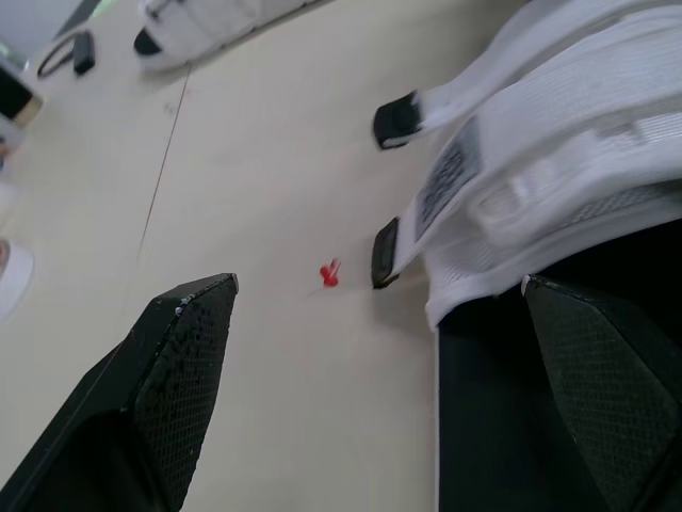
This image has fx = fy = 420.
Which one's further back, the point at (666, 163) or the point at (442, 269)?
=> The point at (442, 269).
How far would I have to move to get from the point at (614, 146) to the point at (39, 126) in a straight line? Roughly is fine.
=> Approximately 56 cm.
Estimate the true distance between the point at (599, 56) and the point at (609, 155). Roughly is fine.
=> Approximately 3 cm.
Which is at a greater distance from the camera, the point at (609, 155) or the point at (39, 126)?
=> The point at (39, 126).
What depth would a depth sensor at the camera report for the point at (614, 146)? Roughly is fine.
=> Approximately 8 cm.
